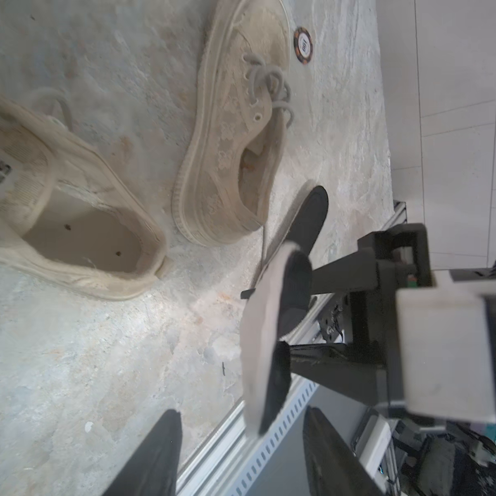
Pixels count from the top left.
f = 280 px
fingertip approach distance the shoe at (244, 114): 20.4 centimeters
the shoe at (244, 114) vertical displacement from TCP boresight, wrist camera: 8.5 centimeters up
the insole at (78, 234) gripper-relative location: 12.0 centimeters left / 1.3 centimeters up / 12.4 centimeters forward
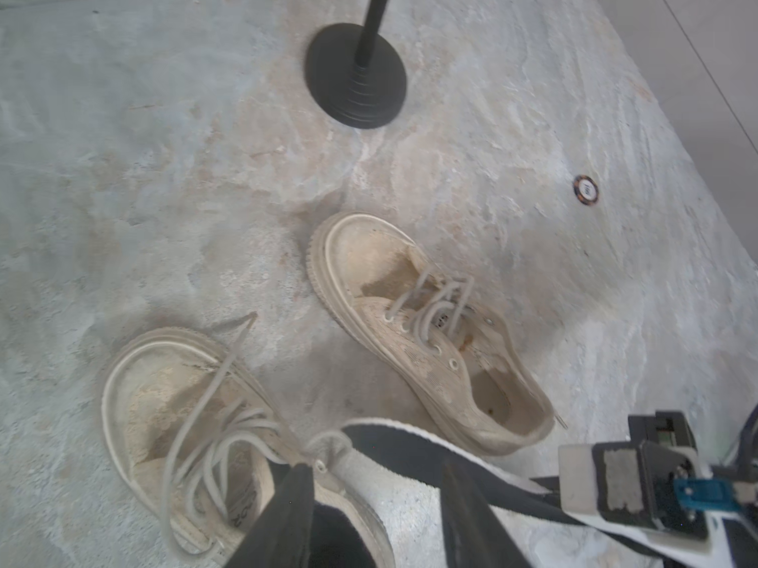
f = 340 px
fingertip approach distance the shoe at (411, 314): 15.3 centimeters
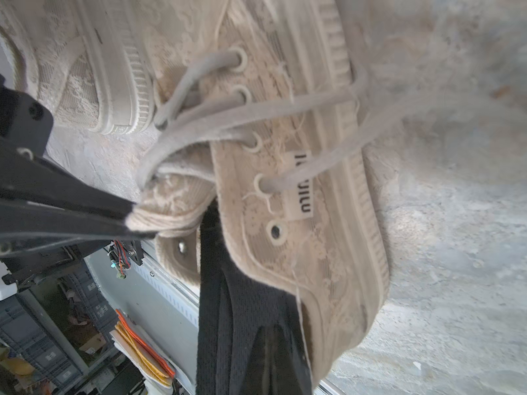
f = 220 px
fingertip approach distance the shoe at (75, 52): 12.1 centimeters
